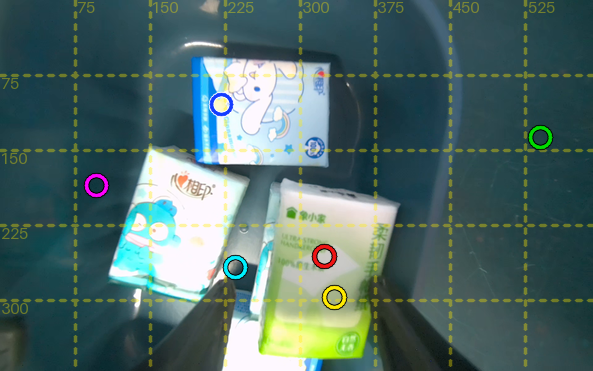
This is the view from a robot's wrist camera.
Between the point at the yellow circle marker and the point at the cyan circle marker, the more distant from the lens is the point at the cyan circle marker.
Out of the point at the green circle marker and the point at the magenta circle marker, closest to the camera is the point at the magenta circle marker.
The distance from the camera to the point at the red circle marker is 3 in.
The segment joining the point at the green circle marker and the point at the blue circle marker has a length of 9 in.
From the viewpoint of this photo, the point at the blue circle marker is 4 in away.
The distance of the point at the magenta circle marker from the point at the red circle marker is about 5 in.
